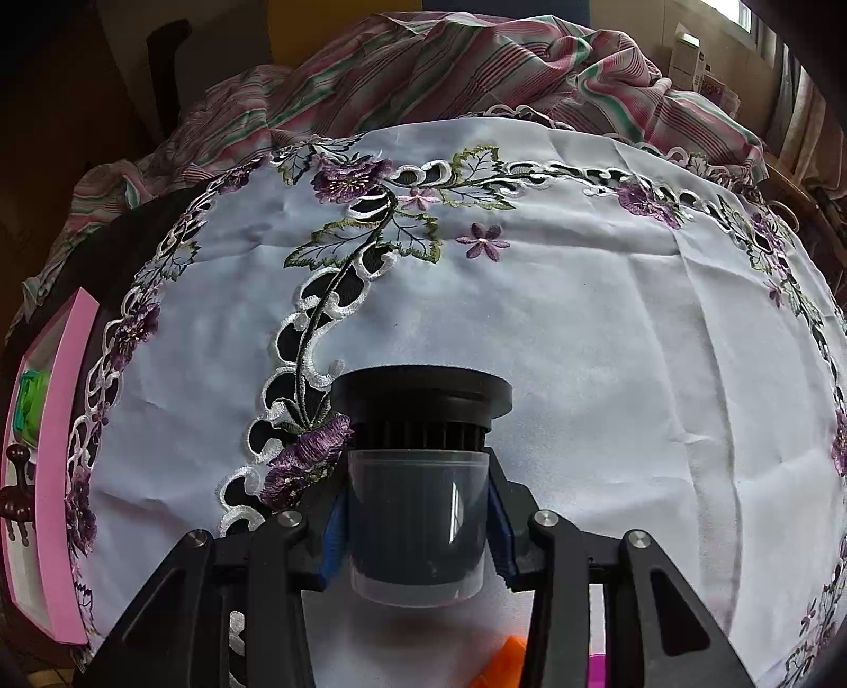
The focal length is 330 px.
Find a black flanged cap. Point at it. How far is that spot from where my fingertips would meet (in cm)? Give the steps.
Where the fingertips would meet: pixel (418, 459), depth ~ 12.9 cm
Black flanged cap: pixel (386, 392), depth ~ 8.7 cm
Ahead = object depth - fingertip depth = 8.7 - 12.9 = -4.2 cm
Right of the fingertips ~ -0.9 cm
Down from the fingertips ~ -3.0 cm
Straight-line distance = sqrt(ahead**2 + right**2 + down**2) = sqrt((-4.2)**2 + (-0.9)**2 + (-3.0)**2) = 5.2 cm
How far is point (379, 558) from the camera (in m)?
0.08
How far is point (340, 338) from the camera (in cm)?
15.2
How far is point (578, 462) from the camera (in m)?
0.12
